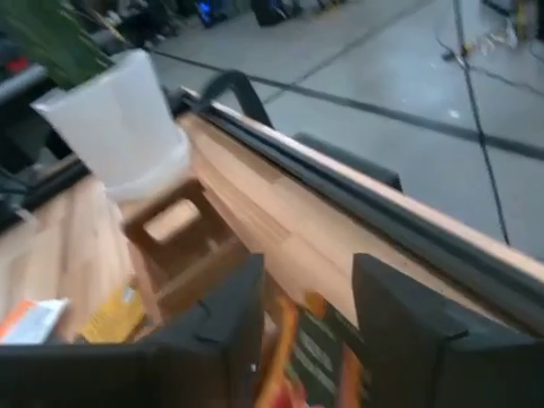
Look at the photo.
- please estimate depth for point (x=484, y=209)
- Around 126.2 cm.
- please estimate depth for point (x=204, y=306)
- Around 7.1 cm.
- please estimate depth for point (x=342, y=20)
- Around 375.6 cm.
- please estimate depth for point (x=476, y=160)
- Around 145.5 cm.
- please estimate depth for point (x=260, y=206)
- Around 33.8 cm.
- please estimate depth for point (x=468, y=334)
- Around 6.0 cm.
